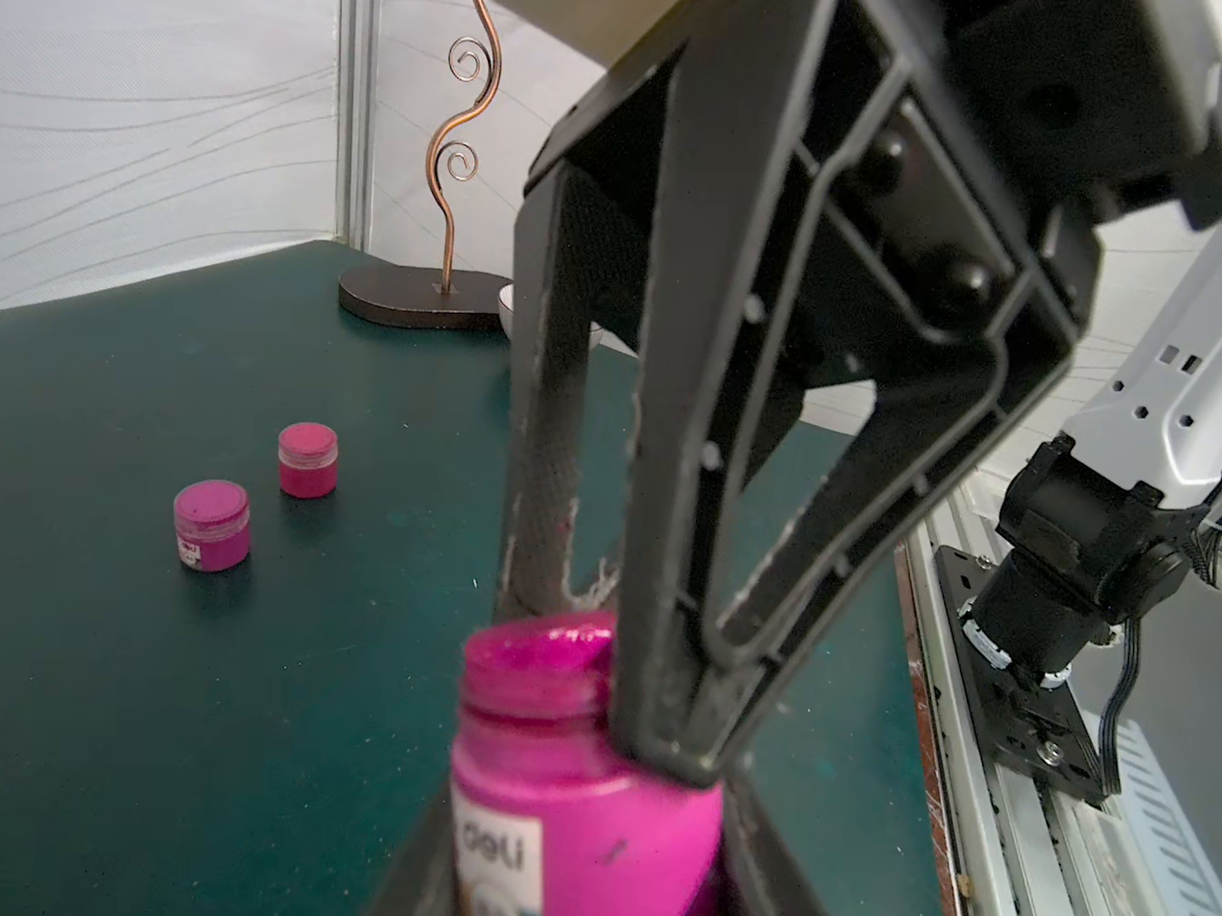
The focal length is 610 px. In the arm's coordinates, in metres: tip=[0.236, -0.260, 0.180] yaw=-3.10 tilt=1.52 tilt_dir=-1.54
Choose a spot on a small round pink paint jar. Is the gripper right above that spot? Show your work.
Small round pink paint jar: pixel (209, 503)
Going straight down, the gripper lands at: (602, 794)
Error right in the picture: about -0.178 m
Error up in the picture: about 0.203 m
Picture right, in the arm's axes = (cos(yaw), sin(yaw)) = (cos(-3.10), sin(-3.10)) = (-0.999, -0.042)
Picture up, in the arm's axes = (-sin(yaw), cos(yaw)) = (0.042, -0.999)
Move = error right * picture right + error up * picture up = -0.178 * (-0.999, -0.042) + 0.203 * (0.042, -0.999) = (0.186, -0.195) m
New position = tip + move = (0.236, -0.260) + (0.186, -0.195) = (0.422, -0.455) m
Distance to move = sqrt(0.186^2 + (-0.195)^2) = 0.269 m
Lined up (within 0.02 m)? 0.269 >= 0.02, so no
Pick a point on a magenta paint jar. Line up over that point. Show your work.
Magenta paint jar: pixel (584, 840)
Going straight down, the gripper lands at: (602, 794)
Error right in the picture: about -0.008 m
Error up in the picture: about -0.019 m
Picture right, in the arm's axes = (cos(yaw), sin(yaw)) = (cos(-3.10), sin(-3.10)) = (-0.999, -0.042)
Picture up, in the arm's axes = (-sin(yaw), cos(yaw)) = (0.042, -0.999)
Move = error right * picture right + error up * picture up = -0.008 * (-0.999, -0.042) + (-0.019) * (0.042, -0.999) = (0.007, 0.019) m
New position = tip + move = (0.236, -0.260) + (0.007, 0.019) = (0.243, -0.241) m
Distance to move = sqrt(0.007^2 + 0.019^2) = 0.02025 m
Lined up to begin with (within 0.02 m)? 0.02025 >= 0.02, so no
